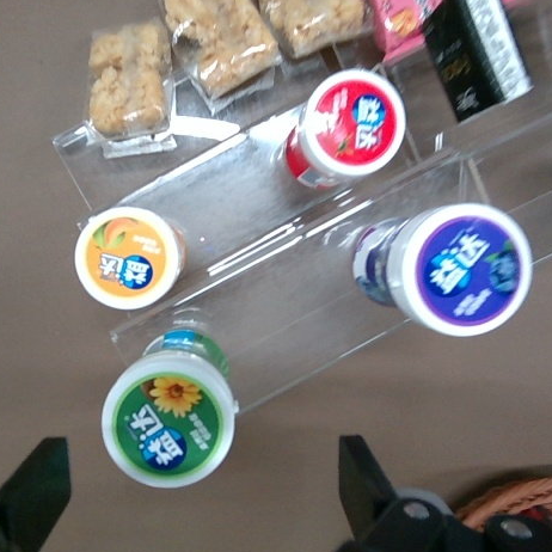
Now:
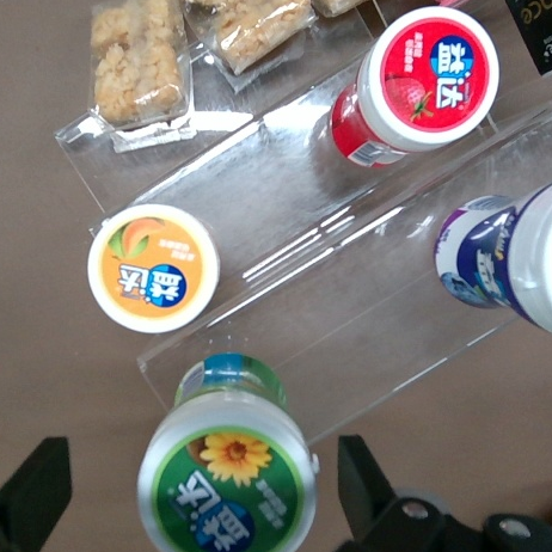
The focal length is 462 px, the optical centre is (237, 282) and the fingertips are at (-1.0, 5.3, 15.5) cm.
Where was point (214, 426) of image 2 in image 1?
[161, 372]
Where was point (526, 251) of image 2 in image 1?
[395, 259]
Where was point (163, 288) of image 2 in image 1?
[134, 274]
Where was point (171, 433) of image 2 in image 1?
[129, 375]
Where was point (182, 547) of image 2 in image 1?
[132, 461]
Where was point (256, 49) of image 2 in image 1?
[230, 81]
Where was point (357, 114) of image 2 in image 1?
[299, 146]
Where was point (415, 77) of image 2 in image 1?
[340, 123]
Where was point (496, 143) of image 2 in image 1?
[409, 177]
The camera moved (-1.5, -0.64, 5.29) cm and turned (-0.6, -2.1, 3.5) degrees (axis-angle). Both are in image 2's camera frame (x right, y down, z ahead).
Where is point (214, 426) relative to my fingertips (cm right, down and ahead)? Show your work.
Same point in image 1: (161, 372)
Lens distortion: small
Without the rotation = (161, 372) rotated by (0.6, 2.1, -3.5) degrees = (184, 370)
Shift in y = 370 - 426 = -56 px
Pixels from centre = 370 - 282 = 88 px
Depth = (focal length × move down - pixels from centre × move ahead) / shift = (462 × (-0.64) - 88 × 5.29) / (-56) = (-295.68 - 465.52) / (-56) = -761.2 / (-56) = 13.6 cm
Right of the camera = (x - centre x) × depth / focal length = (214 - 237) × 13.6 / 462 = -0.7 cm
Down from the camera = (y - centre y) × depth / focal length = (426 - 282) × 13.6 / 462 = 4.2 cm
From the fingertips = (right, down, depth) - fingertips = (-0.7, 4.2, 13.6) - (-1.0, 5.3, 15.5) = (0.3, -1.1, -1.9) cm
Is that point where the fingertips would close? maybe
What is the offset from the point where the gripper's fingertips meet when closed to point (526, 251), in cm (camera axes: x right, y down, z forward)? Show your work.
Same point in image 1: (395, 259)
Lens distortion: small
Without the rotation = (395, 259) rotated by (0.6, 2.1, -3.5) degrees = (412, 244)
Shift in x = 412 - 526 = -114 px
Pixels from centre = 412 - 237 = 175 px
Depth = (focal length × move right - pixels from centre × move ahead) / shift = (462 × (-1.5) - 175 × 5.29) / (-114) = (-693 - 925.75) / (-114) = -1618.75 / (-114) = 14.2 cm
Right of the camera = (x - centre x) × depth / focal length = (526 - 237) × 14.2 / 462 = 8.9 cm
Down from the camera = (y - centre y) × depth / focal length = (251 - 282) × 14.2 / 462 = -1.0 cm
From the fingertips = (right, down, depth) - fingertips = (8.9, -1.0, 14.2) - (-1.0, 5.3, 15.5) = (9.9, -6.3, -1.3) cm
Is that point where the fingertips would close? no
